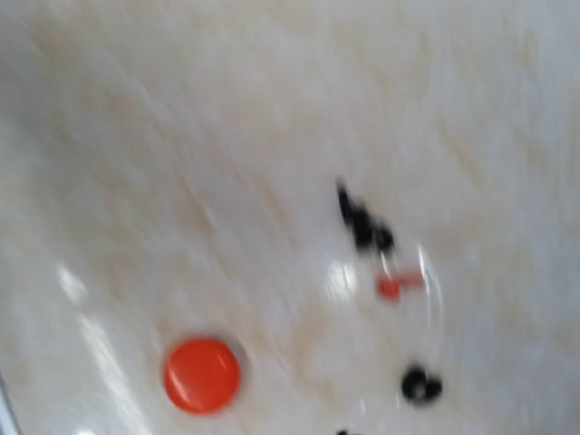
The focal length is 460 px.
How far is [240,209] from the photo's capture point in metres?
0.324

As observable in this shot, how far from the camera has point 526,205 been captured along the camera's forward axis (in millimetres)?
317

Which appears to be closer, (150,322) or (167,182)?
(150,322)

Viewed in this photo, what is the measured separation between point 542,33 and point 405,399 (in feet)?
1.082

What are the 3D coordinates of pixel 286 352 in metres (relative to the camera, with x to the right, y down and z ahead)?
(0.001, 0.087, 0.293)

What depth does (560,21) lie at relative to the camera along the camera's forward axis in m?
0.368

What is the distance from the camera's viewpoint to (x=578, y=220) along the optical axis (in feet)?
1.023

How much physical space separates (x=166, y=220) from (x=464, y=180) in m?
0.217

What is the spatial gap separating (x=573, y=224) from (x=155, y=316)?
0.308 m

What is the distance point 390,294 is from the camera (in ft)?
0.980

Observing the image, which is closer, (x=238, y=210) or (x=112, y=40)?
(x=238, y=210)

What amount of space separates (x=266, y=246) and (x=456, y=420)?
0.171m

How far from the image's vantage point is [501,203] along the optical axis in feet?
1.044

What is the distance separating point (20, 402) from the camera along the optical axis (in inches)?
11.22

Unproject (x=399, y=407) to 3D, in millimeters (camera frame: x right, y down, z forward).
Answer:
(73, 121, 279)

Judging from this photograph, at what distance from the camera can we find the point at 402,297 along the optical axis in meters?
0.300

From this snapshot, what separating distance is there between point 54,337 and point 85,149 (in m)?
0.144

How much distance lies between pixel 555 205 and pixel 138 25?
1.224 ft

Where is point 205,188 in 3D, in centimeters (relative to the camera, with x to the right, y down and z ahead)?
(-5.8, -2.1, 33.0)

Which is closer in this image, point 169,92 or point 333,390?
point 333,390

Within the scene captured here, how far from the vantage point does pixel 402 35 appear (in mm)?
364

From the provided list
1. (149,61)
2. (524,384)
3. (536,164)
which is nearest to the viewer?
(524,384)

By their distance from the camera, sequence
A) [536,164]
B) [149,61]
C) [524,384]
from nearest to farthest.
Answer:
[524,384]
[536,164]
[149,61]
